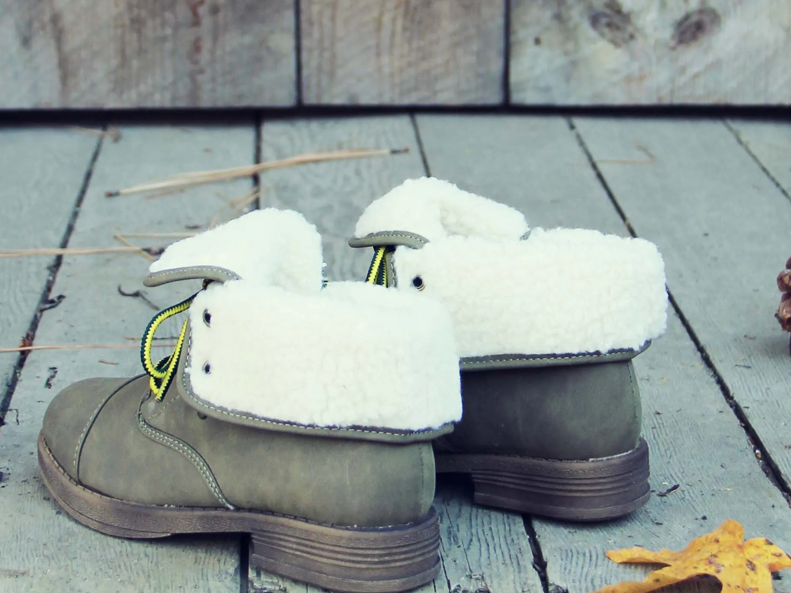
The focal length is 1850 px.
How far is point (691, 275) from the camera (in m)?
1.668
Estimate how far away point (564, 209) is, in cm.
183.0
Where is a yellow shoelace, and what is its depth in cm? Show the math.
Pixel: (171, 360)
Edge pixels: (154, 396), (175, 304)
Size in the image = sqrt((175 - 154)^2 + (396 - 304)^2) = 94 px
Physical size ≈ 6.2 cm
Depth = focal length * physical size / size in the image = 1850 * 6.2 / 94 = 122.0 cm
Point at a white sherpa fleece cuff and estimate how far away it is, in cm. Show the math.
Pixel: (322, 359)
Edge pixels: (190, 346), (457, 375)
Size in the image = sqrt((457 - 190)^2 + (375 - 346)^2) = 269 px
Physical size ≈ 16.3 cm
Depth = focal length * physical size / size in the image = 1850 * 16.3 / 269 = 112.1 cm
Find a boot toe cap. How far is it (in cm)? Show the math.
Pixel: (74, 418)
Edge pixels: (52, 455), (98, 377)
Size in the image = sqrt((98 - 52)^2 + (455 - 377)^2) = 91 px
Physical size ≈ 6.1 cm
Depth = focal length * physical size / size in the image = 1850 * 6.1 / 91 = 124.0 cm
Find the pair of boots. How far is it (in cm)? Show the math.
Pixel: (369, 390)
Edge pixels: (42, 457), (665, 324)
Size in the image = sqrt((665 - 42)^2 + (457 - 324)^2) = 637 px
Physical size ≈ 40.8 cm
Depth = focal length * physical size / size in the image = 1850 * 40.8 / 637 = 118.5 cm
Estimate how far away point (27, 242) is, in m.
1.742
